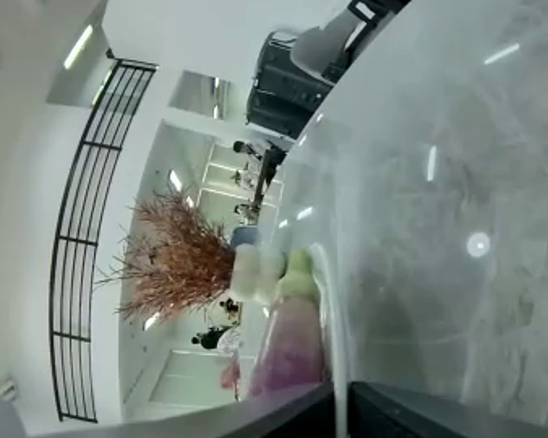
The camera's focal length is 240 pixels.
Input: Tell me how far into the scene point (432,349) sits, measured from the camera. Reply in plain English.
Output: The camera sees point (432,349) at a depth of 0.089 metres.
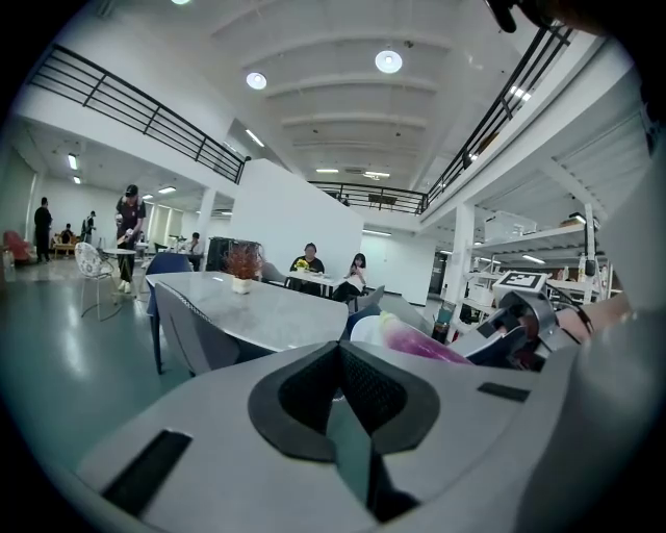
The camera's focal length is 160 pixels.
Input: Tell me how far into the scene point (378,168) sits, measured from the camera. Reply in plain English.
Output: The camera sees point (378,168) at a depth of 7.186 metres.
